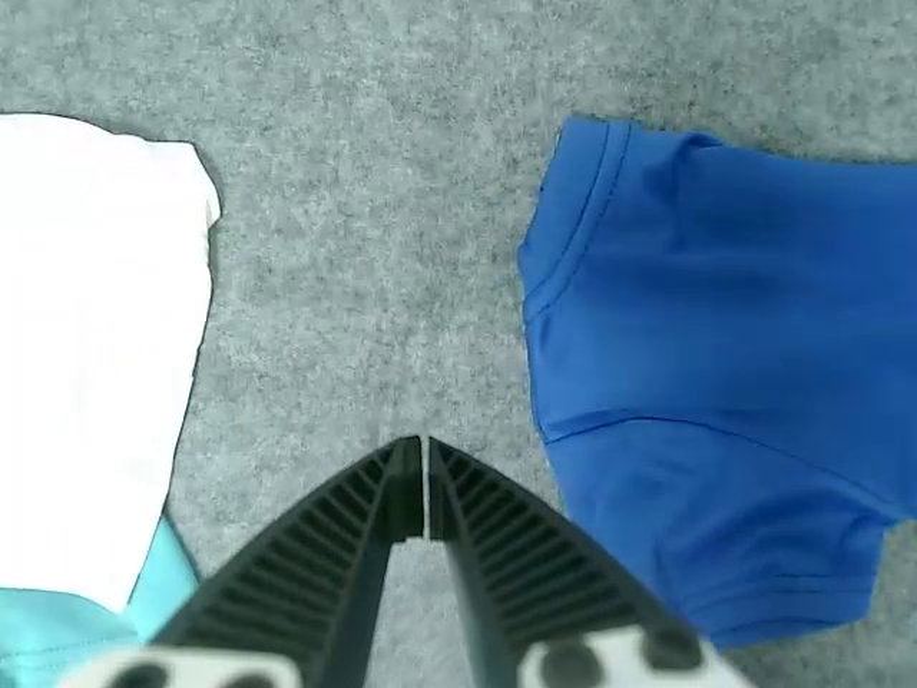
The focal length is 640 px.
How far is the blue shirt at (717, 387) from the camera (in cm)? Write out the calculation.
True size ≈ 19.7 cm
Edges: (717, 139), (717, 644)
Apparent size = 644 - 139 = 505 px
Depth = focal length * true size / apparent size = 640 * 19.7 / 505 = 25.0 cm
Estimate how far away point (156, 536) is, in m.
0.27
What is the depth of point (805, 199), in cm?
24.8
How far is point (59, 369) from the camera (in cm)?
26.0
